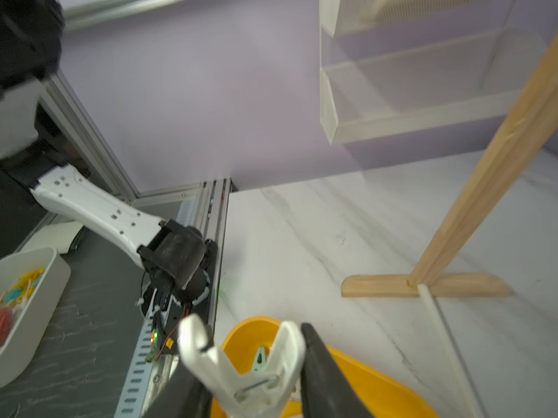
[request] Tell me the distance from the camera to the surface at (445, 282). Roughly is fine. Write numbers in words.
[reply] Three hundred eighty-two millimetres
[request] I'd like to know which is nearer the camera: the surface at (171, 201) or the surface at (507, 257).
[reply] The surface at (507, 257)
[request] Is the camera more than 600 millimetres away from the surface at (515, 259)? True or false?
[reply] False
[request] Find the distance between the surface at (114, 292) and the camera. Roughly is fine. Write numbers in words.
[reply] Four hundred forty-two millimetres
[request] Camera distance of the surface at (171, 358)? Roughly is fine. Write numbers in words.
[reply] Three hundred fifty-two millimetres
